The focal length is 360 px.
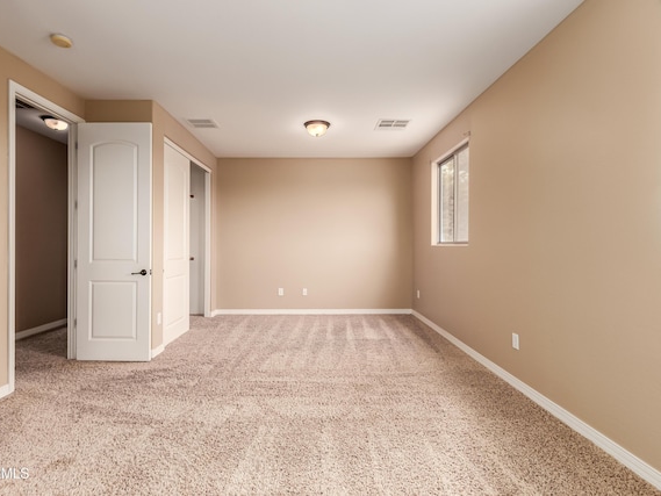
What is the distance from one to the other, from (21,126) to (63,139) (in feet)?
1.94

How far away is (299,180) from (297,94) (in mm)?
2599

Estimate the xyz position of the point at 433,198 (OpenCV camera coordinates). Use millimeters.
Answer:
(1452, -703, 5123)

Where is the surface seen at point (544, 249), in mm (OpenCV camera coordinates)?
(1506, 9, 2595)

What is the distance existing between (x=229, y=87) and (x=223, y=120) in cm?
92

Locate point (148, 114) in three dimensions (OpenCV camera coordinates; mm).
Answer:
(-1876, -1370, 3612)

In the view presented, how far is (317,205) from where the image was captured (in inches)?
239

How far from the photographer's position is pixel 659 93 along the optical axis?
69.4 inches

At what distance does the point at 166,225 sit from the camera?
4.13 m

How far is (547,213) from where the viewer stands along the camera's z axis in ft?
8.38

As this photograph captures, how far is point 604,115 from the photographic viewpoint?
2.07 metres

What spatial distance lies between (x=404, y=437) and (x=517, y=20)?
2.74 meters

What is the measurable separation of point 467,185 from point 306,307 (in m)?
3.26

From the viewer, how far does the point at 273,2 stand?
85.5 inches

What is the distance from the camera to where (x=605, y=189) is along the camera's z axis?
206 cm

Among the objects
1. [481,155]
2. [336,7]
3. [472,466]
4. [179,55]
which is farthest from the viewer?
[481,155]

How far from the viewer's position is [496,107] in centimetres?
326

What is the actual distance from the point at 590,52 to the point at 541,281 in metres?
1.46

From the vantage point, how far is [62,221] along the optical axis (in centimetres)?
503

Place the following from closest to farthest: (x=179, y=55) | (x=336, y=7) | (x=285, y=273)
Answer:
(x=336, y=7) < (x=179, y=55) < (x=285, y=273)

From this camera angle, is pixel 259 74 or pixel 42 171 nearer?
pixel 259 74

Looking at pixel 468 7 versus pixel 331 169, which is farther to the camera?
pixel 331 169

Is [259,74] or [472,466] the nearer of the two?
[472,466]
